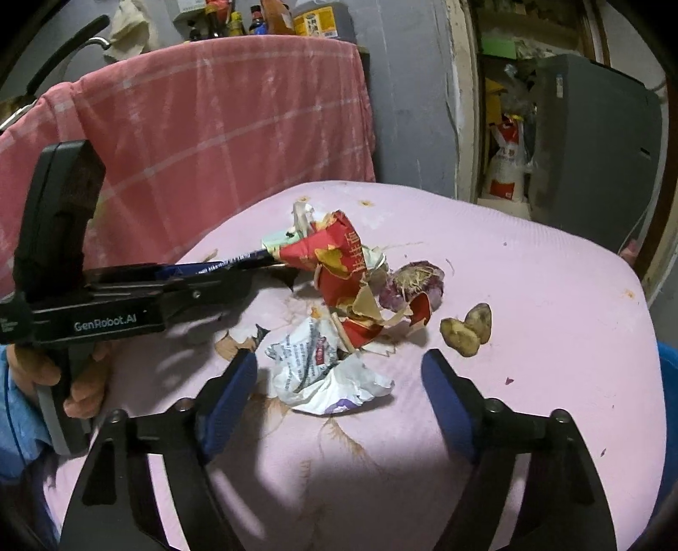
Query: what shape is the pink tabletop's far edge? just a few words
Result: curved and rounded
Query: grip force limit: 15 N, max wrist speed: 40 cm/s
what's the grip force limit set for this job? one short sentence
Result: the grip force limit is 15 N.
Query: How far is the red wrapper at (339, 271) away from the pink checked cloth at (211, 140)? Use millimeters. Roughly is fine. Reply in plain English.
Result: My estimate is 253mm.
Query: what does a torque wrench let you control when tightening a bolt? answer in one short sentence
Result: it lets you control how much turning force you put on the bolt.
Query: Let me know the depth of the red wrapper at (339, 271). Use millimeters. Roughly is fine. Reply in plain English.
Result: The depth is 133mm.
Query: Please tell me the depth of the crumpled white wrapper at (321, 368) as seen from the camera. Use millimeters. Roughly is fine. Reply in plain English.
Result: Around 109mm.
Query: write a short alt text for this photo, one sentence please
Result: two hand-held grippers work over a pink surface scattered with crumpled packaging and food scraps.
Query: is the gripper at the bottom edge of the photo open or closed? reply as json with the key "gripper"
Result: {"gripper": "open"}
